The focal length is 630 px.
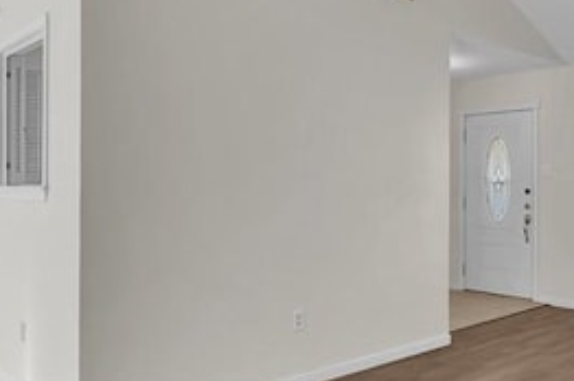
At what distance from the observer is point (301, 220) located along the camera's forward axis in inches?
159

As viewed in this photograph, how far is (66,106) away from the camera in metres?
3.31

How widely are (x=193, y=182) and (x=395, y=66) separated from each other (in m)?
1.91

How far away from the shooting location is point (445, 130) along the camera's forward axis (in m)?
4.98

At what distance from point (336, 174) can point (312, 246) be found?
522mm

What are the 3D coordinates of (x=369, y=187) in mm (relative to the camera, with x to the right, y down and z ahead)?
(606, -22, 4439)

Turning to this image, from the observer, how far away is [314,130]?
411 cm

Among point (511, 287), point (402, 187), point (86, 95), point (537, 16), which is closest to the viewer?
point (86, 95)

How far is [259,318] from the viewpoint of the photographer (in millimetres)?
3825

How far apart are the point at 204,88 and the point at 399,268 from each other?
2.03 meters

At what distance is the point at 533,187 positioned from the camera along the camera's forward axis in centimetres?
660

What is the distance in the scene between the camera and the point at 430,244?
4.86 m

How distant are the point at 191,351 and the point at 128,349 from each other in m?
0.36

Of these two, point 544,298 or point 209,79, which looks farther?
point 544,298

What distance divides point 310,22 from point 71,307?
2.21 m

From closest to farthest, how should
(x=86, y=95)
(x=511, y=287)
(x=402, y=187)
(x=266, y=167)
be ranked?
(x=86, y=95), (x=266, y=167), (x=402, y=187), (x=511, y=287)

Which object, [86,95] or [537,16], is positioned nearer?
[86,95]

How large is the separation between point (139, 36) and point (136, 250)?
1.09 metres

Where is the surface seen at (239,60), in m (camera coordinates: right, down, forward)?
(-0.25, -0.75, 3.72)

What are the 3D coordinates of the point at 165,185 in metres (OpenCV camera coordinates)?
(-0.62, -0.03, 3.45)

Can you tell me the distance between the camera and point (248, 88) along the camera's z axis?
3.76 m

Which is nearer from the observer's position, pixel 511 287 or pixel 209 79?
pixel 209 79

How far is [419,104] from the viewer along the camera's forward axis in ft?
15.7
